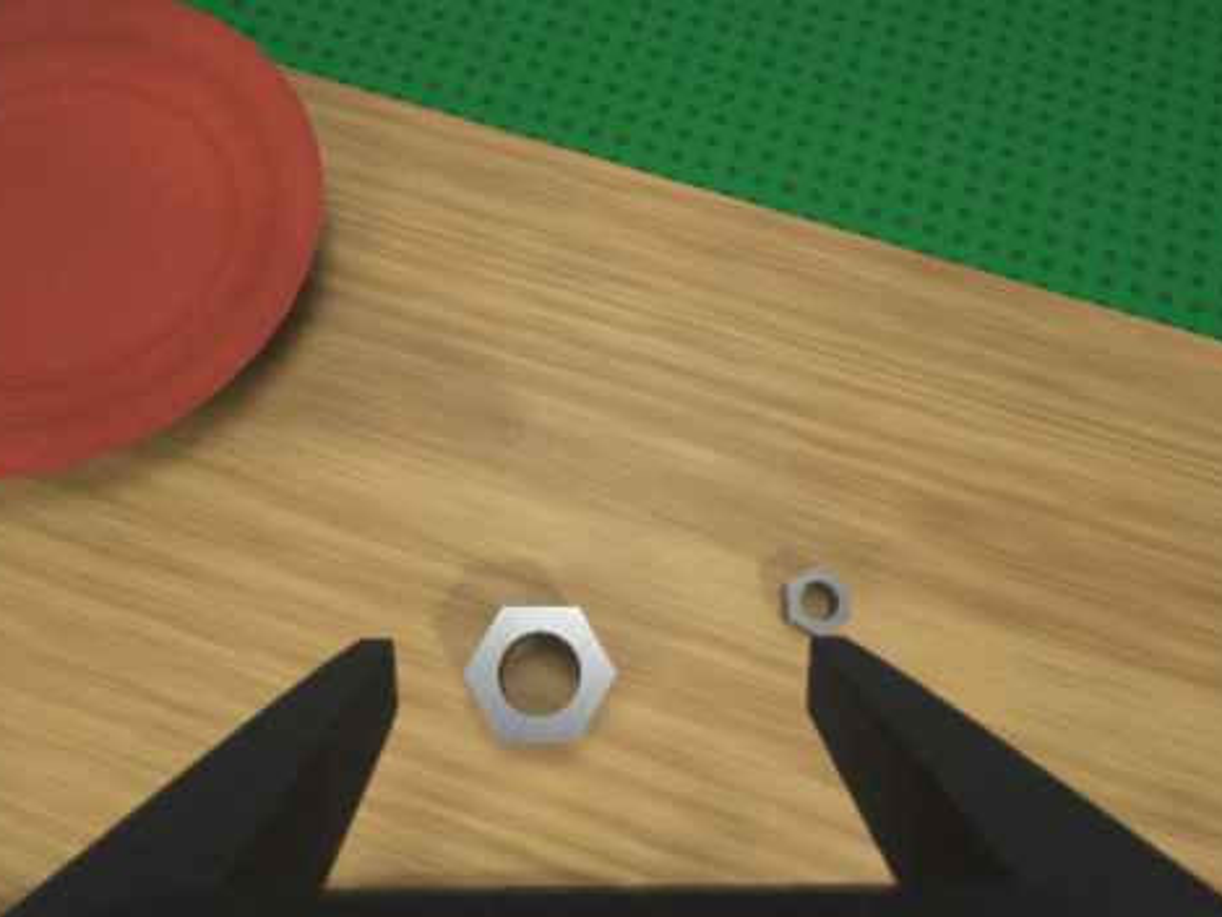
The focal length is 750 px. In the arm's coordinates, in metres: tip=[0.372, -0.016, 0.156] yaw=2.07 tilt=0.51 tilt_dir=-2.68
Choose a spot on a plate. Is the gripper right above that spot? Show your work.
Plate: pixel (97, 225)
Where the gripper would land: (590, 686)
Offset right in the image: about -0.177 m
Offset up in the image: about 0.165 m
Image right, in the arm's axes = (cos(yaw), sin(yaw)) = (cos(2.07), sin(2.07)) = (-0.479, 0.878)
Image up, in the arm's axes = (-sin(yaw), cos(yaw)) = (-0.878, -0.479)
Move = offset right * image right + offset up * image up = -0.177 * (-0.479, 0.878) + 0.165 * (-0.878, -0.479) = (-0.060, -0.234) m
Goal = tip + move = (0.372, -0.016) + (-0.060, -0.234) = (0.312, -0.250) m
Distance to move = sqrt((-0.060)^2 + (-0.234)^2) = 0.242 m
Lined up (within 0.02 m)? 0.242 >= 0.02, so no
